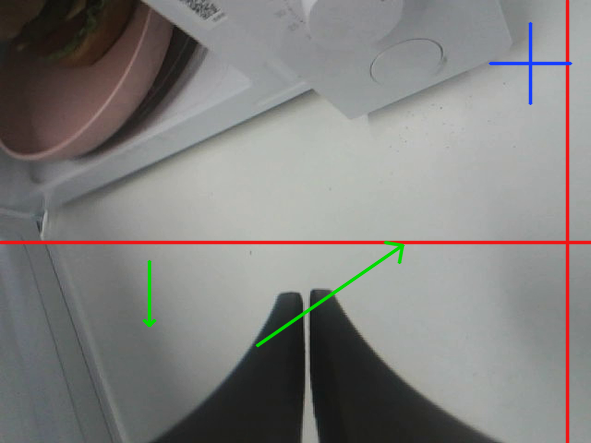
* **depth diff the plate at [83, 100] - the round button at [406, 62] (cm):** 10.9
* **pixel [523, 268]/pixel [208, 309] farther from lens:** pixel [208, 309]
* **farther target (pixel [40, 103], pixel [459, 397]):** pixel [40, 103]
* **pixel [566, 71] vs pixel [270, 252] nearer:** pixel [566, 71]
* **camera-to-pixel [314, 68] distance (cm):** 21.8
